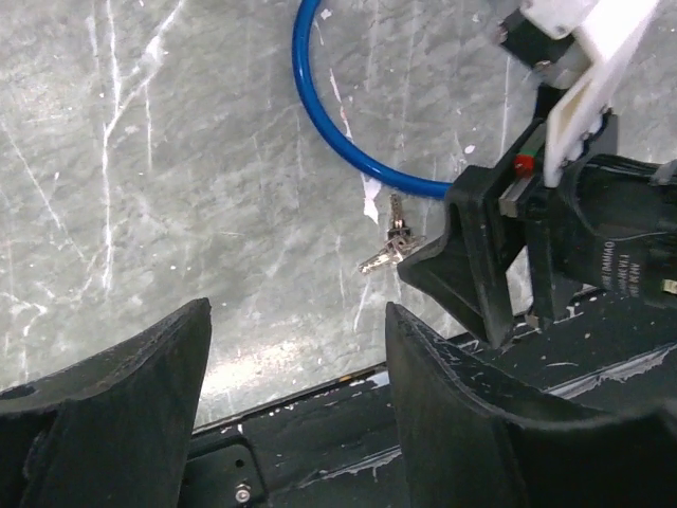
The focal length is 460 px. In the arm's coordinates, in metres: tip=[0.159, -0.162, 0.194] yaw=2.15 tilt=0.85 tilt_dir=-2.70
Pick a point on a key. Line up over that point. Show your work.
Key: at (392, 245)
Going straight down, the gripper lands at: (269, 268)
Gap right in the image ≈ 0.091 m
Gap up in the image ≈ 0.018 m
Image right, in the arm's axes = (cos(yaw), sin(yaw)) = (cos(2.15), sin(2.15)) = (-0.547, 0.837)
Image up, in the arm's axes = (-sin(yaw), cos(yaw)) = (-0.837, -0.547)
Move = gap right × image right + gap up × image up = 0.091 × (-0.547, 0.837) + 0.018 × (-0.837, -0.547) = (-0.065, 0.066) m
Target = tip + move = (0.159, -0.162) + (-0.065, 0.066) = (0.094, -0.096) m
Distance to move = √((-0.065)² + 0.066²) = 0.093 m
Already lined up (within 0.02 m)? 0.093 ≥ 0.02, so no
